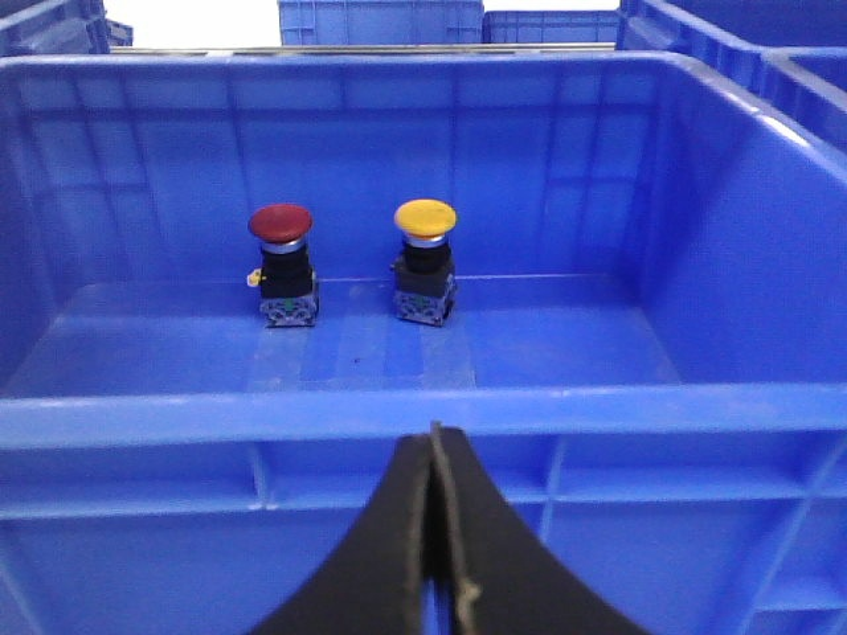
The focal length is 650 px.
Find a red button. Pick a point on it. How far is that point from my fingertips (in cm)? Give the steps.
Where the fingertips would meet: pixel (432, 479), depth: about 11.7 cm
Red button: pixel (281, 222), depth: about 38.7 cm
Ahead = object depth - fingertip depth = 38.7 - 11.7 = 27.0 cm
Right of the fingertips: about -8.9 cm
Down from the fingertips: about -8.0 cm
Total distance = sqrt(ahead^2 + right^2 + down^2) = sqrt(27.0^2 + (-8.9)^2 + (-8.0)^2) = 29.5 cm
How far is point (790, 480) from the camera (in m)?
0.160
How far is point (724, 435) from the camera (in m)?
0.150
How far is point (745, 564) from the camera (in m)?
0.188
